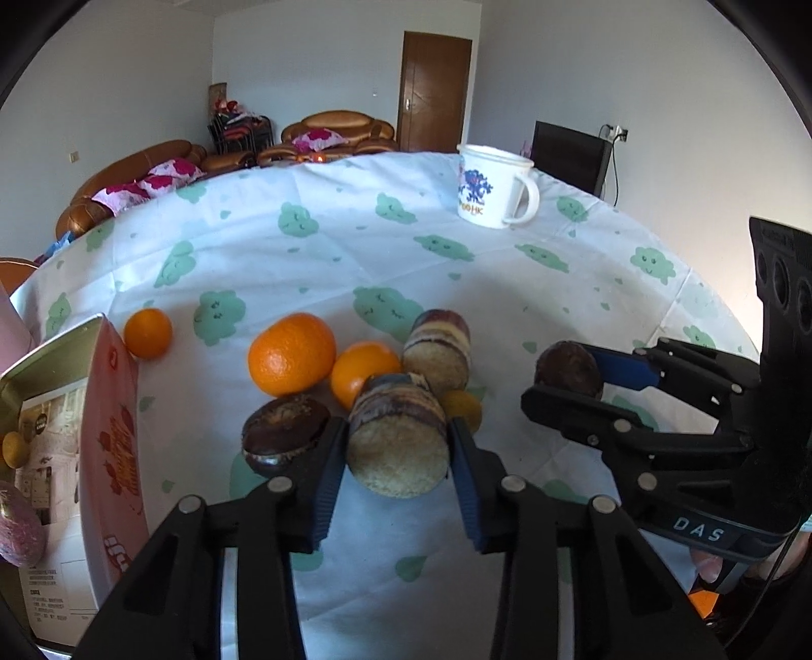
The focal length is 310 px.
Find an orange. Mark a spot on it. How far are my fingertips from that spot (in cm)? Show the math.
Where the fingertips would meet: pixel (396, 428), depth ≈ 13.1 cm
Orange: pixel (292, 356), depth ≈ 13.9 cm
Ahead = object depth - fingertip depth = 13.9 - 13.1 = 0.8 cm
Right of the fingertips ≈ -4.9 cm
Down from the fingertips ≈ -3.1 cm
Distance = √(ahead² + right² + down²) = √(0.8² + (-4.9)² + (-3.1)²) = 5.9 cm
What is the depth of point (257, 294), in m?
0.226
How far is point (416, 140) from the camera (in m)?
3.514
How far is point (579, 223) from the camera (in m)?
0.356
